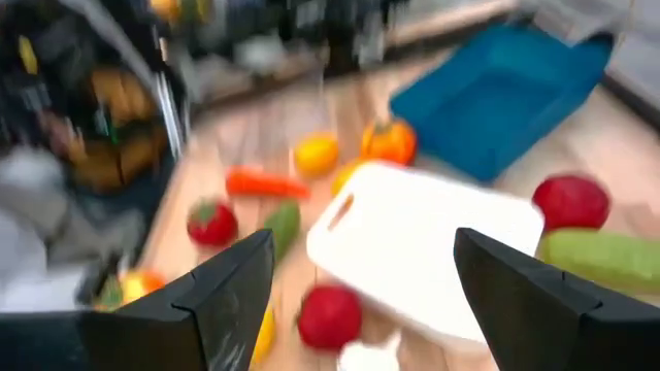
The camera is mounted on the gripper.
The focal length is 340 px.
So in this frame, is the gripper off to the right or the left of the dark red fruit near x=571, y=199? left
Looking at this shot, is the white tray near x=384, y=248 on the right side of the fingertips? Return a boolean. true
